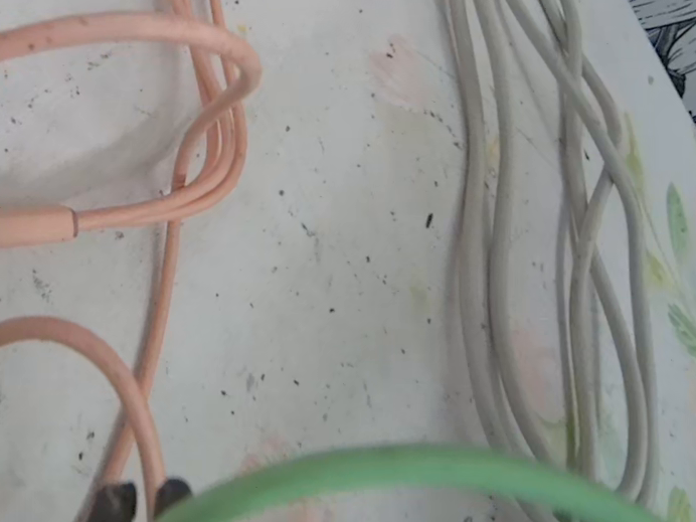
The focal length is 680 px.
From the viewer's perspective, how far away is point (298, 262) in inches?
9.05

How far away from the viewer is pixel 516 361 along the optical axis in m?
0.30

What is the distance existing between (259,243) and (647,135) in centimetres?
34.8

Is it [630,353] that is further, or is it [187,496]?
[630,353]

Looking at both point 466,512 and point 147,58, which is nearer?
point 147,58

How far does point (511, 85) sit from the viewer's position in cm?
36.7

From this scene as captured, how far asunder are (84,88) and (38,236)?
0.167ft

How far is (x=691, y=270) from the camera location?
48.8 centimetres

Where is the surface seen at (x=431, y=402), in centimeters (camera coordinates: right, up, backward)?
(2.5, -4.5, -27.1)

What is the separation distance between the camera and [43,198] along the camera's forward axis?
0.527 feet

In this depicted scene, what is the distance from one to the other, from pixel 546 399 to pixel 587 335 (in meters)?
0.05

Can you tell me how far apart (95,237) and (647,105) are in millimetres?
425

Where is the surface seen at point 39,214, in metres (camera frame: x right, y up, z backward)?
(-0.070, 0.009, -0.144)

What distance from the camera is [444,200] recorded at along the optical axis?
0.992 feet

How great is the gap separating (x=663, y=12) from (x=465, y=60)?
0.34 metres

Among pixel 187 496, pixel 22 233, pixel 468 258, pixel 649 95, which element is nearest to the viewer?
pixel 187 496

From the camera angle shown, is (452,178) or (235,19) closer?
(235,19)

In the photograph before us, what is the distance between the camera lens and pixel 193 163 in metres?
0.20

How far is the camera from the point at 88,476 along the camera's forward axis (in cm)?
16.2

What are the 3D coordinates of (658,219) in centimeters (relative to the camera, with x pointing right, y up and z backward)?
(17.2, 2.8, -47.0)

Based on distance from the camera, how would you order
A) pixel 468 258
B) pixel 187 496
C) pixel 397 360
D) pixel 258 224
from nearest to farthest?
pixel 187 496 < pixel 258 224 < pixel 397 360 < pixel 468 258

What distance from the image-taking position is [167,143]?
195 mm
